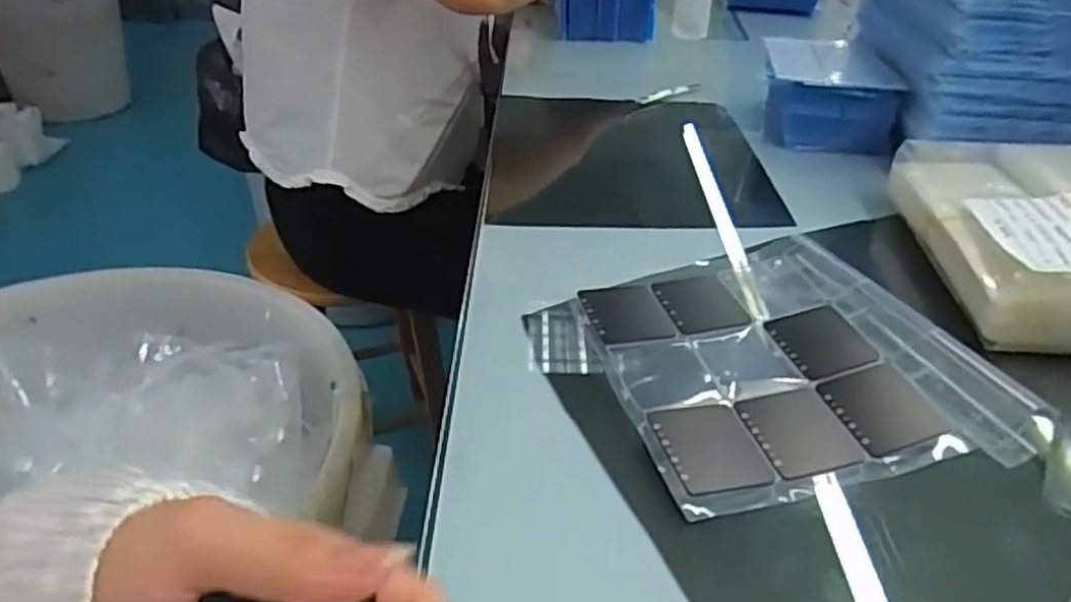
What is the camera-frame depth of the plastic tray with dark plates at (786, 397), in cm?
45.0
